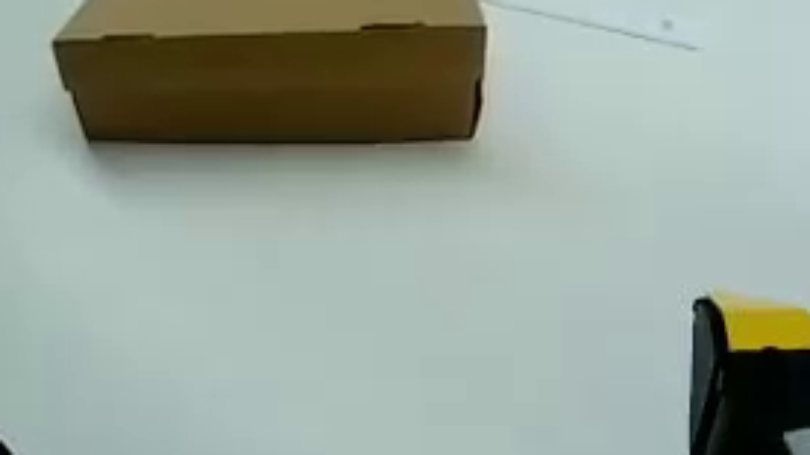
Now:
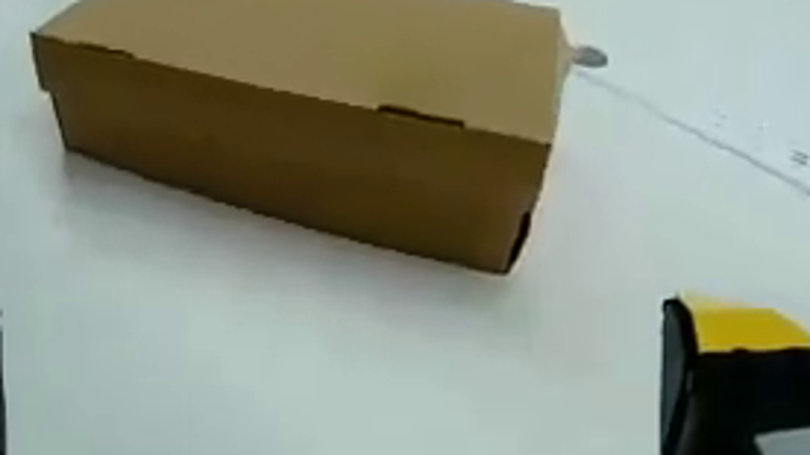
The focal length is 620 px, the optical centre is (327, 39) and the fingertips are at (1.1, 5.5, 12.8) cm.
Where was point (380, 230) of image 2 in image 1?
[366, 129]
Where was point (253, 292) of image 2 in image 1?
[265, 203]
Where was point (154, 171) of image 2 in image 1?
[161, 135]
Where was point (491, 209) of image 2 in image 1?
[449, 90]
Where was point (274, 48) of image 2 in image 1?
[261, 9]
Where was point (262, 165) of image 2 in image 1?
[267, 100]
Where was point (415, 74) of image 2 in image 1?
[369, 4]
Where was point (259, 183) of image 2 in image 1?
[254, 120]
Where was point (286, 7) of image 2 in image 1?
out of view
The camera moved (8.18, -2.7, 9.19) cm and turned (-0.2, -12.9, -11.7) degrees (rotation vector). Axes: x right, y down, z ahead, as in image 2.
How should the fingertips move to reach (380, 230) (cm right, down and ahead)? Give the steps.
In image 1: (366, 129)
Lens distortion: small
With the camera's turn undone = (366, 129) rotated by (0.2, 12.9, 11.7) degrees = (490, 151)
Shift in x = 490 - 380 = 110 px
Pixels from centre = 490 - 327 = 163 px
Depth = (focal length × move right - pixels from centre × move ahead) / shift = (620 × 8.18 - 163 × 9.19) / 110 = (5071.6 - 1497.97) / 110 = 3573.63 / 110 = 32.5 cm
Right of the camera ≈ 2.8 cm
Down from the camera ≈ 10.4 cm
From the fingertips = (right, down, depth) - fingertips = (2.8, 10.4, 32.5) - (1.1, 5.5, 12.8) = (1.7, 4.9, 19.7) cm
Between the fingers? no
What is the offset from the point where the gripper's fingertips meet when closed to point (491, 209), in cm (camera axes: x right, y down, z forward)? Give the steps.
In image 1: (449, 90)
Lens distortion: small
With the camera's turn undone = (449, 90) rotated by (0.2, 12.9, 11.7) degrees = (588, 132)
Shift in x = 588 - 491 = 97 px
Pixels from centre = 588 - 327 = 261 px
Depth = (focal length × move right - pixels from centre × move ahead) / shift = (620 × 8.18 - 261 × 9.19) / 97 = (5071.6 - 2398.59) / 97 = 2673.01 / 97 = 27.6 cm
Right of the camera ≈ 7.6 cm
Down from the camera ≈ 8.0 cm
From the fingertips = (right, down, depth) - fingertips = (7.6, 8.0, 27.6) - (1.1, 5.5, 12.8) = (6.5, 2.5, 14.8) cm
Between the fingers? no
